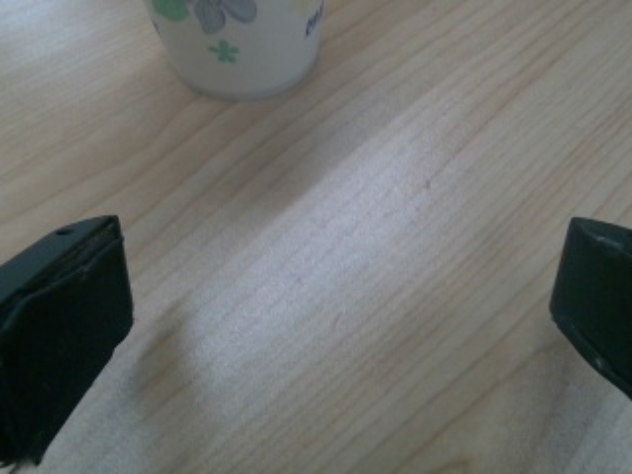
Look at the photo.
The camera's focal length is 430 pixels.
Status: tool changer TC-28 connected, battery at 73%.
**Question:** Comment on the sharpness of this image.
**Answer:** Slightly soft and grainy.

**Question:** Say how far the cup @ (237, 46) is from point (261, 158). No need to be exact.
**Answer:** Going straight from the cup @ (237, 46) to point (261, 158) covers 0.03 m.

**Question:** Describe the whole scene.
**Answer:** A pale wood-grain surface fills most of the view, with the lower part of a white, flower-patterned container at the top. Two dark gripper fingers reach in from the left and right edges, and the space between them is empty.

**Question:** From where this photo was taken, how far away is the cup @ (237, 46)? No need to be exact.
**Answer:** The range from the camera to the cup @ (237, 46) is 0.12 m.

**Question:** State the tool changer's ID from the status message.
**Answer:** The tool changer's ID is TC-28.

